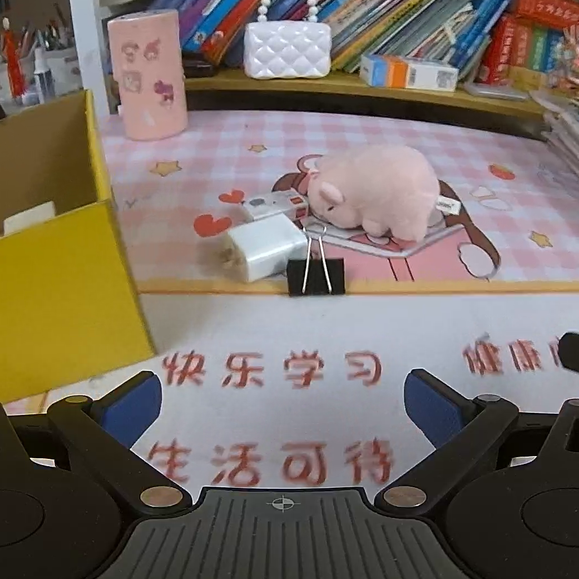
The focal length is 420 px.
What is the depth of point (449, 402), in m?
0.103
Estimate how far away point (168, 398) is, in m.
0.231
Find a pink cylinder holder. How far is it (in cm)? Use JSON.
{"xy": [147, 75], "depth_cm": 42.8}
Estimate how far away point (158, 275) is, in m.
0.308
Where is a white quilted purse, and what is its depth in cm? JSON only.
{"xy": [286, 50], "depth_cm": 52.4}
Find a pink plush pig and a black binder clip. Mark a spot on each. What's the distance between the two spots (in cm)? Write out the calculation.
Pink plush pig: at (372, 194), depth ≈ 30.8 cm
Black binder clip: at (315, 276), depth ≈ 29.3 cm
Gap across the image ≈ 7.7 cm
Depth gap = 30.8 − 29.3 = 1.5 cm
Total distance = √(gap across the image² + depth gap²) = √(7.7² + 1.5²) = 7.8 cm
